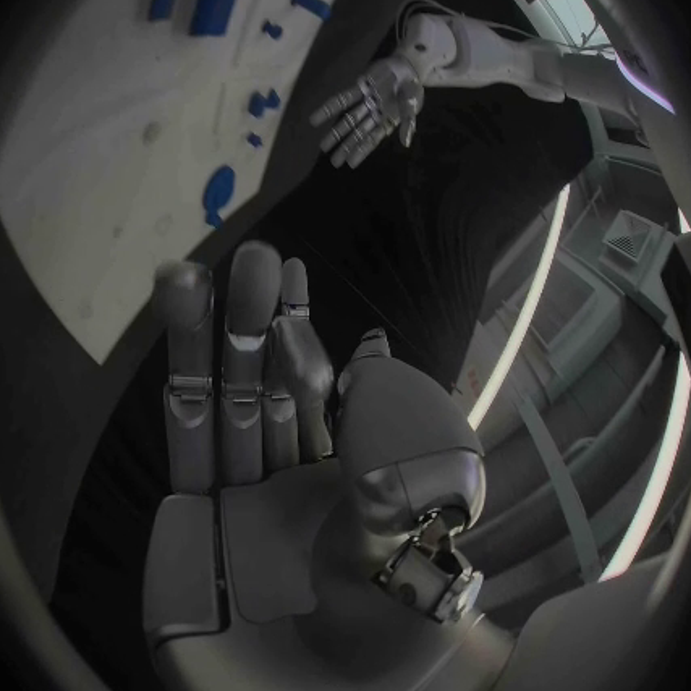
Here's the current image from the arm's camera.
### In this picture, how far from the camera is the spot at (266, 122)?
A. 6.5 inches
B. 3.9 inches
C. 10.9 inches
C

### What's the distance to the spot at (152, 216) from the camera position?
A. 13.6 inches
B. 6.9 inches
B

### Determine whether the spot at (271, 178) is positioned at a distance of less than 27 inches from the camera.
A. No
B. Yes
B

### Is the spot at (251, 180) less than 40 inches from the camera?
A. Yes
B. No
A

